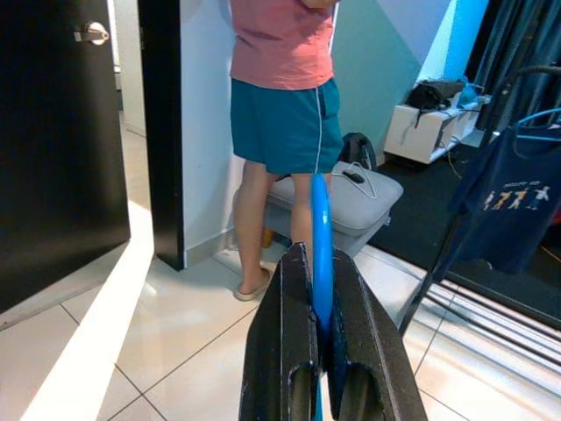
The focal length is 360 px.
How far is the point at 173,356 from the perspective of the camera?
1.001 meters

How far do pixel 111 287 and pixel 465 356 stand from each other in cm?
117.5

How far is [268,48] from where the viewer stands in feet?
2.804

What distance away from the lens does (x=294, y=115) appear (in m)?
0.918

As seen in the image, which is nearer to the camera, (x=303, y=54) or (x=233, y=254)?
(x=303, y=54)

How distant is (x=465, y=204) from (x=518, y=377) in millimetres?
590

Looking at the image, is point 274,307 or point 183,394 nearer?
point 274,307

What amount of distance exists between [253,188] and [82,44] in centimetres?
62.9

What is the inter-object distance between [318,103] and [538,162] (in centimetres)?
55.4

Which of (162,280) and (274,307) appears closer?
(274,307)

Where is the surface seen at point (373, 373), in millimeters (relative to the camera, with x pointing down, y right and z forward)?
(31, 17, 64)

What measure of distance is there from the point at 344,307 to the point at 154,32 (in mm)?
1105

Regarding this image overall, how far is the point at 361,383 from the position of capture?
0.065 m

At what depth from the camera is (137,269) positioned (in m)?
1.286

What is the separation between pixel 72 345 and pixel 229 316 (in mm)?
450

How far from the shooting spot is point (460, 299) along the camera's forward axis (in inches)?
53.09

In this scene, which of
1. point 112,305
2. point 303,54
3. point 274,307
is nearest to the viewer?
point 274,307

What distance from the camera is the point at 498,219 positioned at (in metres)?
0.977

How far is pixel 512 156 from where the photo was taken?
84.8 centimetres

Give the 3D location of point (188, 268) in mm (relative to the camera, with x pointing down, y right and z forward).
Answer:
(241, -341, 1323)

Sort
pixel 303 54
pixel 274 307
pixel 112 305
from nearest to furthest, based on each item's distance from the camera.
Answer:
pixel 274 307 → pixel 303 54 → pixel 112 305

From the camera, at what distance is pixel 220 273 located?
1.325 metres

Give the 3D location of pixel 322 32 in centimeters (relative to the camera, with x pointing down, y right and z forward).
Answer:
(-41.4, 10.0, 86.1)
